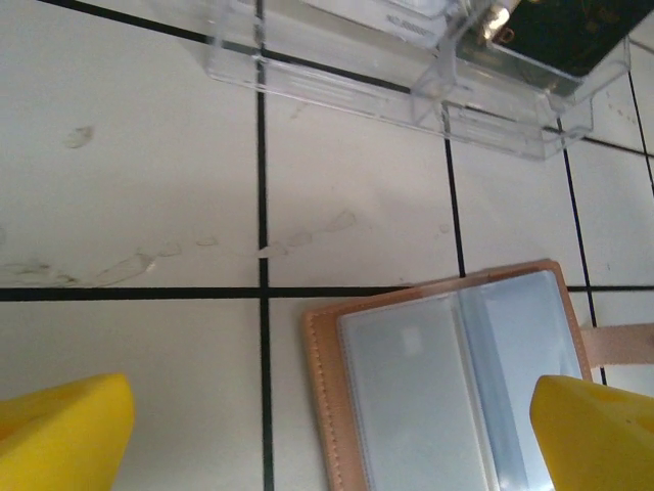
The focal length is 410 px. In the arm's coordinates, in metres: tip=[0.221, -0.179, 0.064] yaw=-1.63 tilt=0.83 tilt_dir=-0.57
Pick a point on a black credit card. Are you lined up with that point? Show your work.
Black credit card: pixel (557, 31)
Going straight down, the gripper lands at: (254, 378)
Error right in the image ~ 0.118 m
Error up in the image ~ 0.151 m
Image right, in the arm's axes = (cos(yaw), sin(yaw)) = (cos(-1.63), sin(-1.63)) = (-0.059, -0.998)
Image up, in the arm's axes = (-sin(yaw), cos(yaw)) = (0.998, -0.059)
Move = error right * image right + error up * image up = 0.118 * (-0.059, -0.998) + 0.151 * (0.998, -0.059) = (0.144, -0.127) m
Goal = tip + move = (0.221, -0.179) + (0.144, -0.127) = (0.365, -0.306) m
Distance to move = sqrt(0.144**2 + (-0.127)**2) = 0.192 m
Lined up (within 0.02 m)? 0.192 >= 0.02, so no
